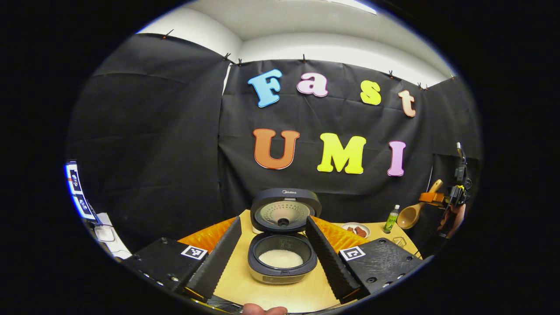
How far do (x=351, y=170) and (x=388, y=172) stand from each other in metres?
0.290

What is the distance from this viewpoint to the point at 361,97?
0.776 meters

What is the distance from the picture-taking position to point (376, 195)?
811 millimetres

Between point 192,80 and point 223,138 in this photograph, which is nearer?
point 192,80

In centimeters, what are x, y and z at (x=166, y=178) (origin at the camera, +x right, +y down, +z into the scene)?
(-65.0, 12.0, 59.3)

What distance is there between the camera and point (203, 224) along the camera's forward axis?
0.829m

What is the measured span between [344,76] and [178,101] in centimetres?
111.8

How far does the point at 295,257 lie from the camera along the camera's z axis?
0.406m

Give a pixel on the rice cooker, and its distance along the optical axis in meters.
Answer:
[282, 262], 0.377 meters

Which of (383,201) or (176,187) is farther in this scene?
(383,201)

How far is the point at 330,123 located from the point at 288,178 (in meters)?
0.510

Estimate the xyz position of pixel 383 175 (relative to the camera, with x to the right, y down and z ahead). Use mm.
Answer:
(722, 119, 773)

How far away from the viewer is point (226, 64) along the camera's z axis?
2.673ft

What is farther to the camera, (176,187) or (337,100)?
(337,100)

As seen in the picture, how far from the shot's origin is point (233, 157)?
941mm

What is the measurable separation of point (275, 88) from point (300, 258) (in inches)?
44.40

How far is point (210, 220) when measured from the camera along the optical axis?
2.922 feet

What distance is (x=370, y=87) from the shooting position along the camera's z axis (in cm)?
73.8
